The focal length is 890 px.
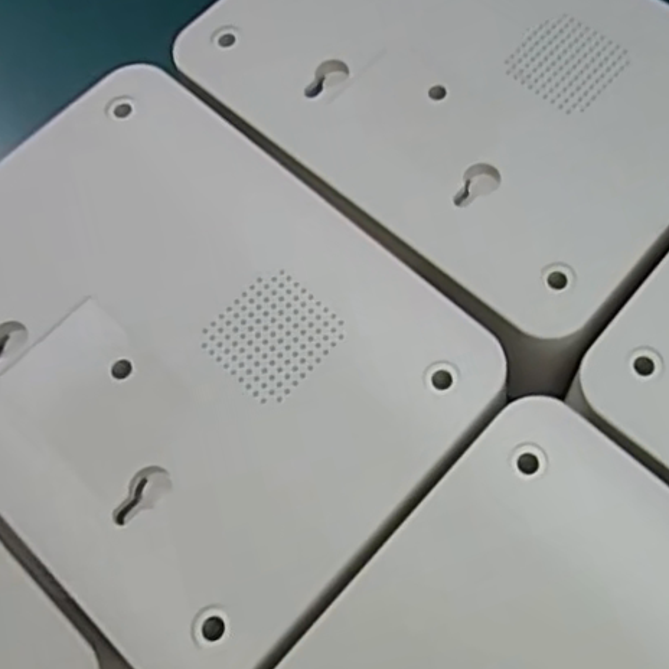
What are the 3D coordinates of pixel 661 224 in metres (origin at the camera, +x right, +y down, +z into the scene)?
(0.080, -0.027, 0.212)

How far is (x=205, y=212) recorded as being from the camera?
23.0 cm

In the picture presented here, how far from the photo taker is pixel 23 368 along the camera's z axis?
22.0 centimetres

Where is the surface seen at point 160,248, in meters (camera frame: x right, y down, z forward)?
(-0.043, -0.022, 0.227)

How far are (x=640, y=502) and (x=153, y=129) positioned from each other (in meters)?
0.155

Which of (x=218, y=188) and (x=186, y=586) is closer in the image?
(x=186, y=586)

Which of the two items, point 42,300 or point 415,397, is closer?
point 415,397

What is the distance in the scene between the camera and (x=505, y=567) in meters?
0.192

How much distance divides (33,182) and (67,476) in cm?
8.1

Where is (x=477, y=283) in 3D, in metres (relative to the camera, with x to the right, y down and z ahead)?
(0.034, -0.012, 0.212)

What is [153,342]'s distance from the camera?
0.718ft

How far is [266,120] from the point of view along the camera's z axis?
0.770 feet

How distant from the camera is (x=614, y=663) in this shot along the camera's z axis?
0.591 feet

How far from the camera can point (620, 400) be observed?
0.653 ft

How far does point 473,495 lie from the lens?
0.197 m

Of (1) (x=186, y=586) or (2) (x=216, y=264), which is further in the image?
(2) (x=216, y=264)

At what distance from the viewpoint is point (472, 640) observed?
7.38 inches

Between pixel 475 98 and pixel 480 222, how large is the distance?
0.122 feet

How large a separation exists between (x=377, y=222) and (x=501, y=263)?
0.106 feet

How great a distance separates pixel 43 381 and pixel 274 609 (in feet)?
0.250

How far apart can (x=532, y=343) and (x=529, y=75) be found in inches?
2.99
